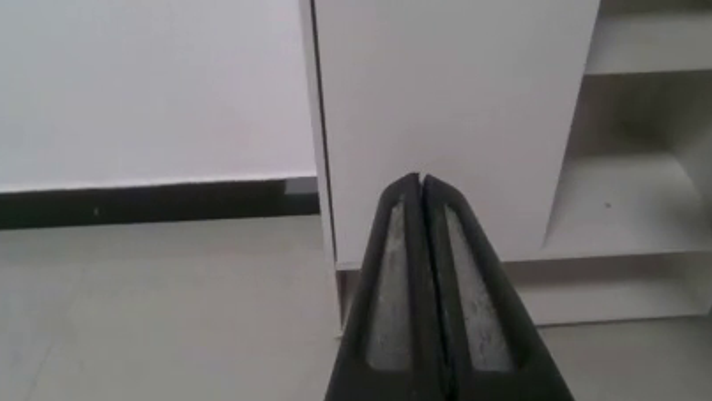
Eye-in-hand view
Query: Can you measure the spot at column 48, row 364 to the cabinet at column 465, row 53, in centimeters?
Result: 70.6 cm.
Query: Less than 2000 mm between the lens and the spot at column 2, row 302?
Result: Yes.
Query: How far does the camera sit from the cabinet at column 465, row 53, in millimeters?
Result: 562 mm.
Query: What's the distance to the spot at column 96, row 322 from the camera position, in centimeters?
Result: 86.6 cm.
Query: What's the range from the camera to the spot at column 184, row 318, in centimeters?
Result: 86.8 cm.
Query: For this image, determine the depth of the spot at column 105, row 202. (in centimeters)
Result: 98.6 cm.
